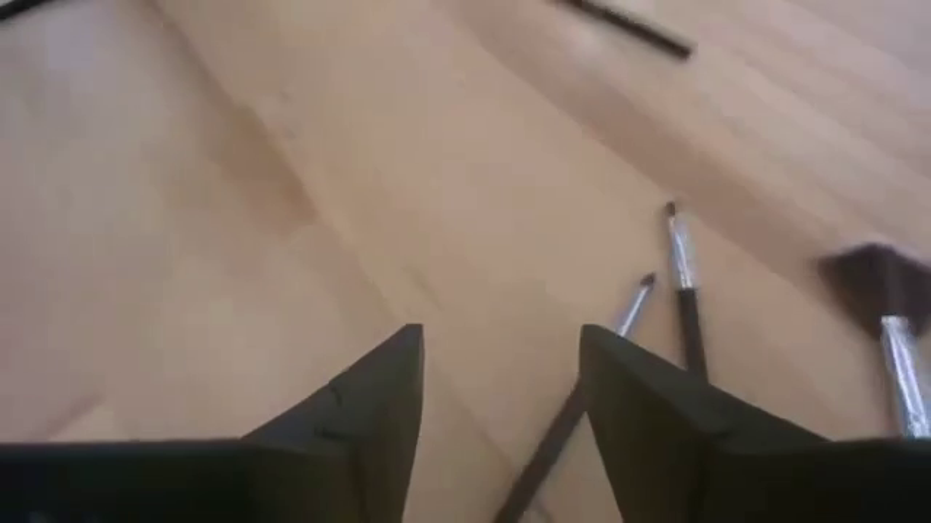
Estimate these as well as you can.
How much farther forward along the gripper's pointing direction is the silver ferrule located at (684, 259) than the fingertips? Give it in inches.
2.7 in.
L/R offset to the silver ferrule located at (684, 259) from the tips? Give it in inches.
Right 2.8 in.
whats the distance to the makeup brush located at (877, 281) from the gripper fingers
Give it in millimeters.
153 mm.
